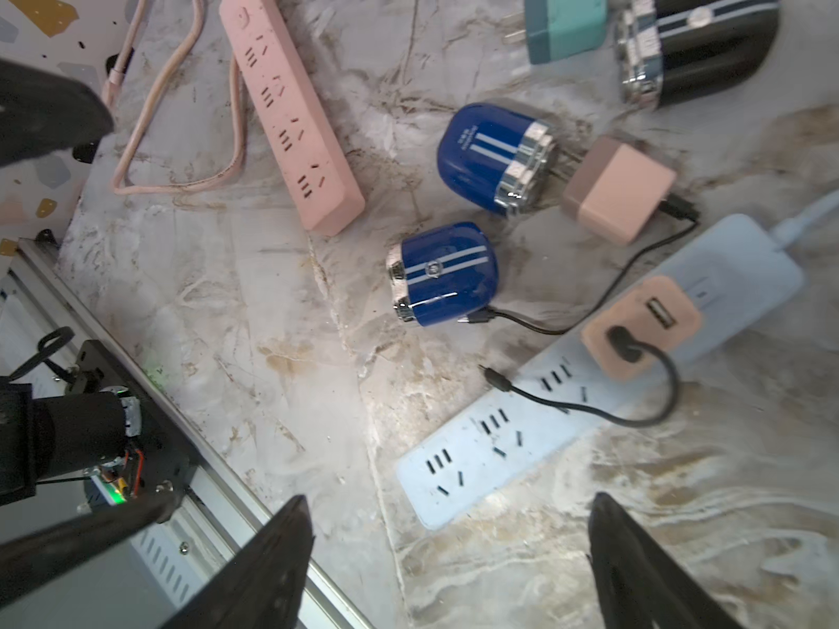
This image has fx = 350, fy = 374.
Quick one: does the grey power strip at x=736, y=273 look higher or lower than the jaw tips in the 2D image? Higher
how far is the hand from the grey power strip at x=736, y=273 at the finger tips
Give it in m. About 0.168m
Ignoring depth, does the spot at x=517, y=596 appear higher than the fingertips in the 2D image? No
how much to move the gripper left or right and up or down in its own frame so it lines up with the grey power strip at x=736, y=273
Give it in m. 0.135m right, then 0.028m up
